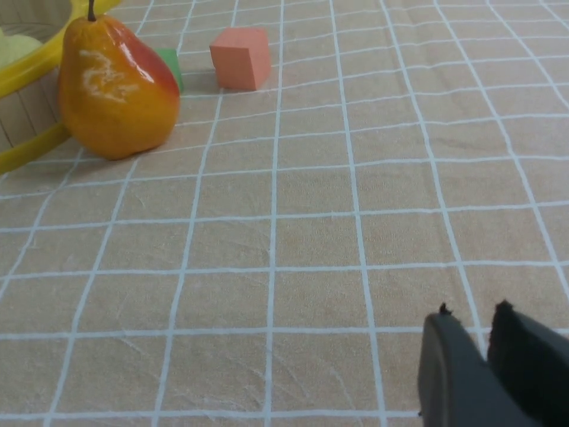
Q1. Kindly provide the distance between the surface at x=464, y=229 and the surface at x=112, y=309. Reply in plain English.
A1. I get 19.2 centimetres.

Q2. Depth difference? the surface at x=121, y=121 vs. the surface at x=546, y=383. Reply in plain English.
A2. Approximately 26.4 centimetres.

Q3. what depth is the surface at x=380, y=72 at
Reply in plain English.
A3. Around 43.2 centimetres.

Q4. Check if the surface at x=384, y=366 is closer to camera than the surface at x=318, y=83. Return a boolean.
A4. true

